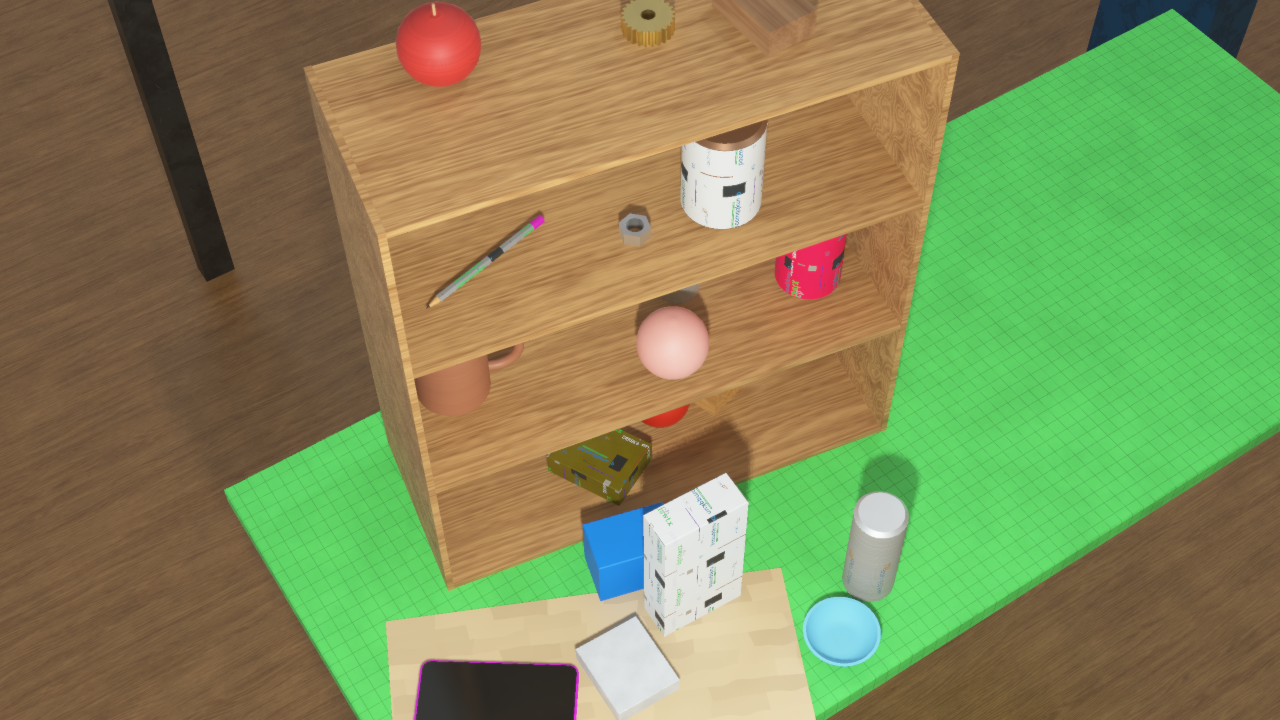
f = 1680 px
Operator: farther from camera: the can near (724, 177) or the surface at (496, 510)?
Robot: surface at (496, 510)
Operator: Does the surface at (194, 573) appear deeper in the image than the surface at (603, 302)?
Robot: Yes.
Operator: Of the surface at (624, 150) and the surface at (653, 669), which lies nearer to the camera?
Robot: surface at (624, 150)
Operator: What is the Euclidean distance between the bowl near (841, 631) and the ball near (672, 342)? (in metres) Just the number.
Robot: 0.35
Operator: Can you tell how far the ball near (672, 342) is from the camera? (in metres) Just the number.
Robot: 1.60
